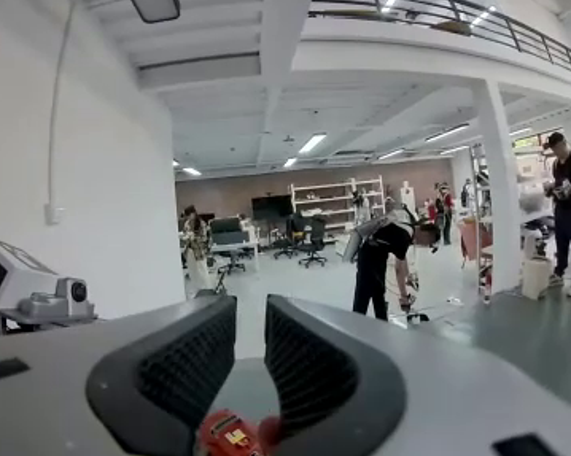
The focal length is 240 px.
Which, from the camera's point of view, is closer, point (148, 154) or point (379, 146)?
point (148, 154)

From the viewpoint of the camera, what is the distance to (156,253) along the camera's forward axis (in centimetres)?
210.2

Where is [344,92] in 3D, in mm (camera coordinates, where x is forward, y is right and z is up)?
(2872, 832, 1771)

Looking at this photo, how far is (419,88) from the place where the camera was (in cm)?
273.4

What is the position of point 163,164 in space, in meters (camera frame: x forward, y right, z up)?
(2.379, -1.355, 0.676)

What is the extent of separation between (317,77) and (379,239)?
1670 mm

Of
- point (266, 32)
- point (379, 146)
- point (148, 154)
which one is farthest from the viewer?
point (379, 146)

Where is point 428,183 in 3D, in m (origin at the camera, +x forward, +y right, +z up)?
(5.739, 3.693, 1.019)

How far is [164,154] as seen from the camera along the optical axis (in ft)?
7.927

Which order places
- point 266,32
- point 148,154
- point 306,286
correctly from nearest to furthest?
point 266,32
point 148,154
point 306,286

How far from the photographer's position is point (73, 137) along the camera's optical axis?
36.57 inches

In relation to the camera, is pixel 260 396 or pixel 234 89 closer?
pixel 260 396

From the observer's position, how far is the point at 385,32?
5.616ft

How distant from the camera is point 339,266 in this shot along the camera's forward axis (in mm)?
5484

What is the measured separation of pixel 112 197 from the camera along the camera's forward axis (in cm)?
135.5

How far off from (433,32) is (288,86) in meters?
1.719

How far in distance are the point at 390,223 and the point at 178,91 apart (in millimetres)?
2673

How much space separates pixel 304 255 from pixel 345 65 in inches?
207.04

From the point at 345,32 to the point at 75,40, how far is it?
2.072 m

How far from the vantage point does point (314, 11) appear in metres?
1.907

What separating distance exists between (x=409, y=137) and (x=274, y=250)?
4.241 meters

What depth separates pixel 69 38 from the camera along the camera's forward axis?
28.40 inches

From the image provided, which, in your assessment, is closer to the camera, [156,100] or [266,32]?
[266,32]
